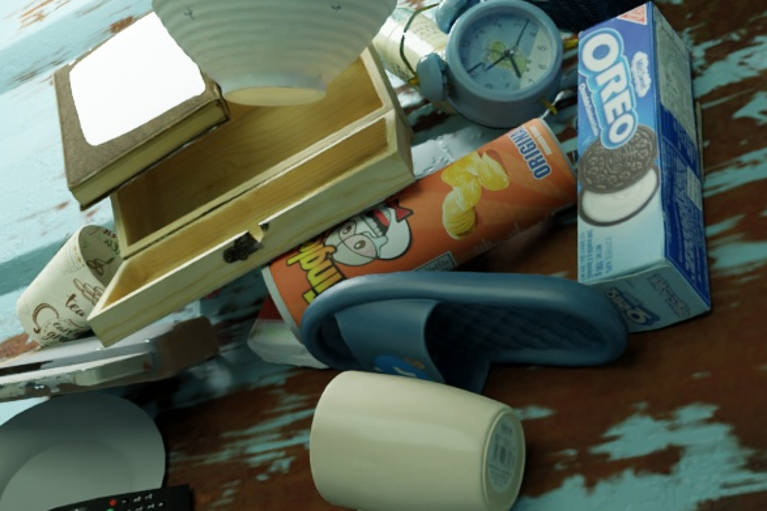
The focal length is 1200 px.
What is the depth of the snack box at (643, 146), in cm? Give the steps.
Edges: (628, 11), (649, 331)
Physical span across the line of sight ≈ 20.1 cm
Apparent span = sqrt((649 - 628)^2 + (331 - 11)^2) = 321 px
Depth = focal length * physical span / apparent span = 1200 * 20.1 / 321 = 75.1 cm
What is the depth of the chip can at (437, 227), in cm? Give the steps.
Edges: (261, 317), (565, 155)
Physical span across the line of sight ≈ 23.1 cm
Apparent span = sqrt((565 - 261)^2 + (317 - 155)^2) = 344 px
Depth = focal length * physical span / apparent span = 1200 * 23.1 / 344 = 80.6 cm
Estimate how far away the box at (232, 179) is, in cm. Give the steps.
Edges: (92, 313), (410, 137)
Physical span across the line of sight ≈ 27.8 cm
Apparent span = sqrt((410 - 92)^2 + (313 - 137)^2) = 363 px
Depth = focal length * physical span / apparent span = 1200 * 27.8 / 363 = 91.9 cm
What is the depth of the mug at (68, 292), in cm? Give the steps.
Edges: (116, 237), (30, 339)
Physical span across the line of sight ≈ 12.2 cm
Apparent span = sqrt((116 - 30)^2 + (339 - 237)^2) = 133 px
Depth = focal length * physical span / apparent span = 1200 * 12.2 / 133 = 110.1 cm
